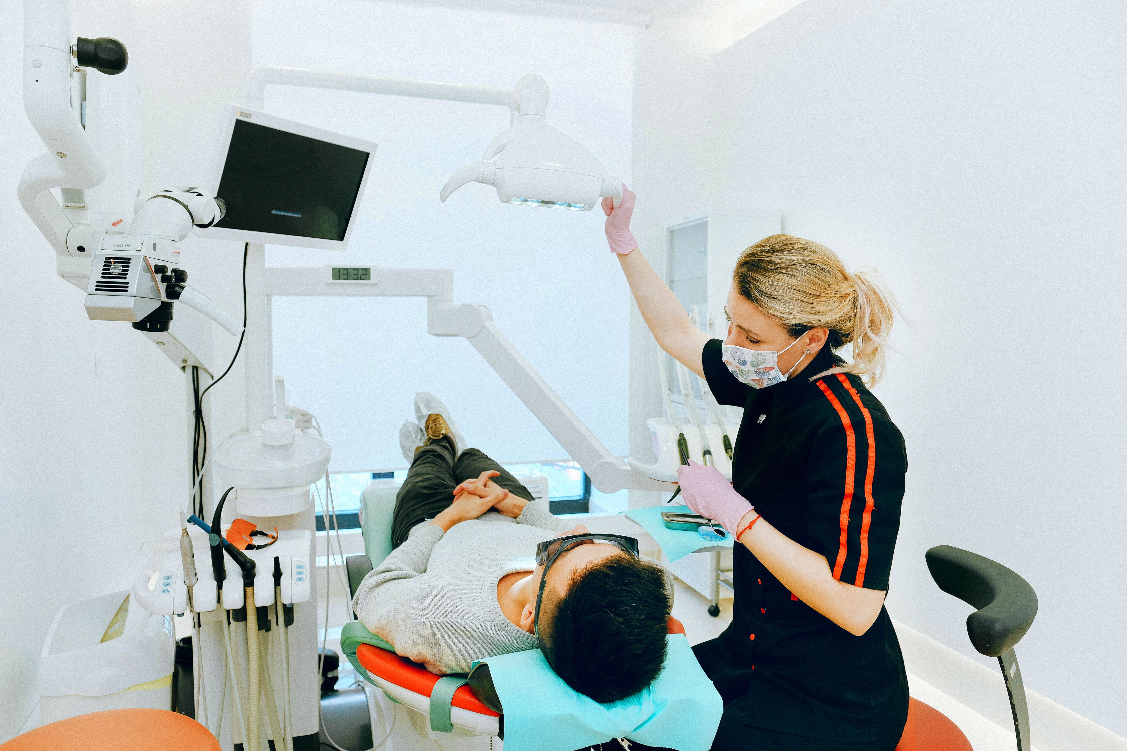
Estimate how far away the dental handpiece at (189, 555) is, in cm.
120.3
